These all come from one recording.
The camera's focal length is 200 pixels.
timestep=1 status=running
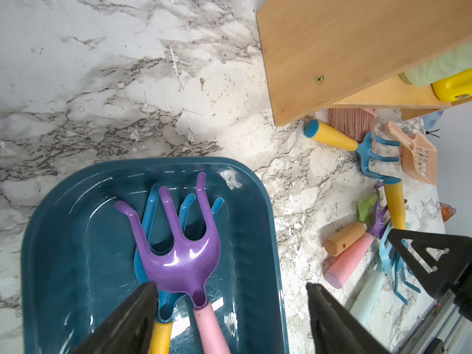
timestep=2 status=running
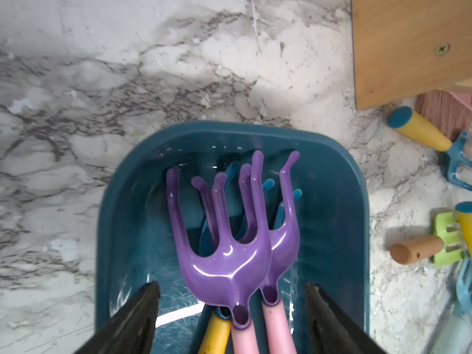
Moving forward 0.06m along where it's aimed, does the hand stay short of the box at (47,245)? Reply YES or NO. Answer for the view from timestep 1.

NO.

